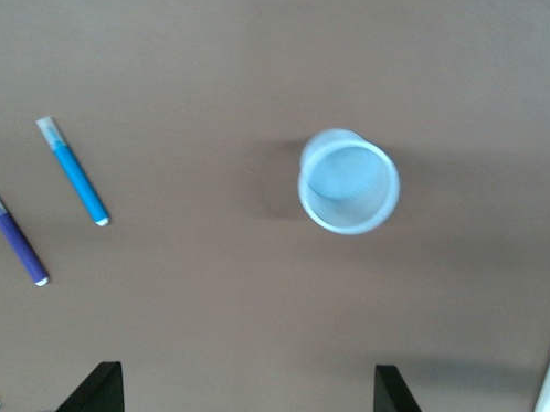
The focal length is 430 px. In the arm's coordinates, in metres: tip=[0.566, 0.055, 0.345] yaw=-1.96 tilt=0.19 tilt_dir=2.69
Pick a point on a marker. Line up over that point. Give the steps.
Marker: at (48, 126)
Going straight down, the gripper lands at: (272, 179)
Gap right in the image ≈ -0.248 m
Gap up in the image ≈ 0.065 m
Image right, in the arm's axes = (cos(yaw), sin(yaw)) = (cos(-1.96), sin(-1.96)) = (-0.379, -0.925)
Image up, in the arm's axes = (-sin(yaw), cos(yaw)) = (0.925, -0.379)
Move = gap right × image right + gap up × image up = -0.248 × (-0.379, -0.925) + 0.065 × (0.925, -0.379) = (0.154, 0.205) m
Goal = tip + move = (0.566, 0.055) + (0.154, 0.205) = (0.720, 0.260) m
Length of the move = √(0.154² + 0.205²) = 0.256 m
Already lined up (within 0.02 m)? 0.256 ≥ 0.02, so no
